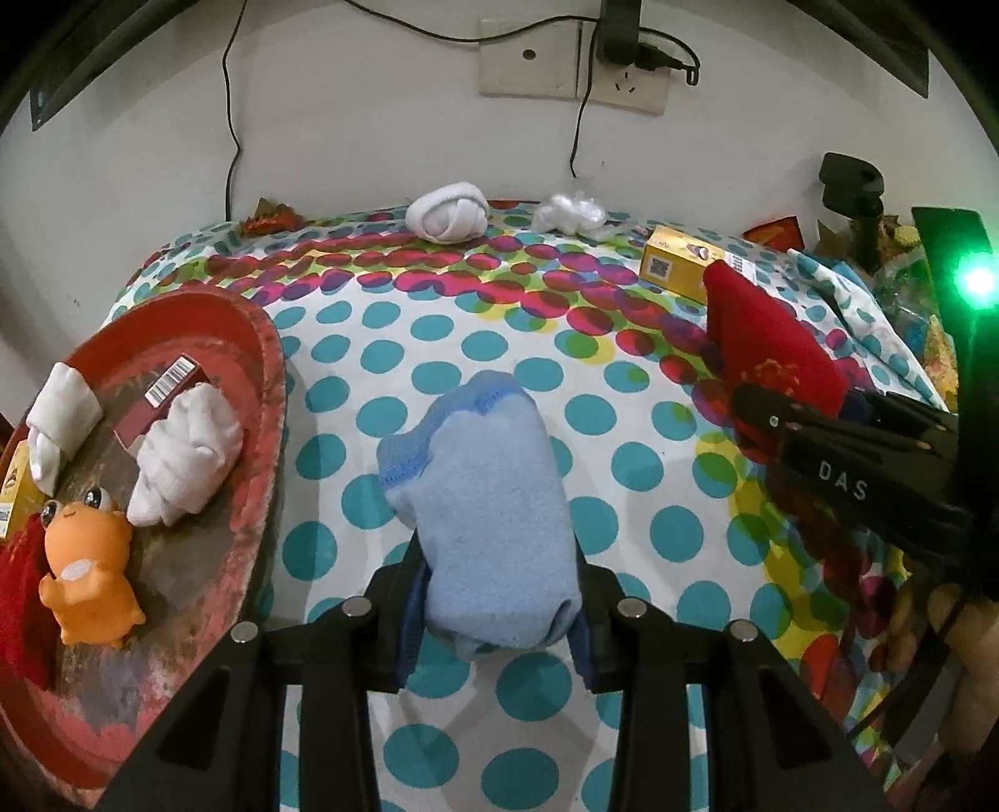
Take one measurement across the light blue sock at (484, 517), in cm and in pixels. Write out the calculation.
Actual span ≈ 4.0 cm
Endpoints: (420, 539), (563, 492)
Apparent span = √((563 − 420)² + (539 − 492)²) = 151 px
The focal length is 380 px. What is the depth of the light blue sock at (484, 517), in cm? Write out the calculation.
Distance = focal length × actual span / apparent span = 380 × 4.0 / 151 = 10.1 cm
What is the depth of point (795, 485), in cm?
9.7
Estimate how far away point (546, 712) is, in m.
0.097
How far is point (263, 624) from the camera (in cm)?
11.0
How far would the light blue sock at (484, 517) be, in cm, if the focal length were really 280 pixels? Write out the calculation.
Distance = focal length × actual span / apparent span = 280 × 4.0 / 151 = 7.4 cm
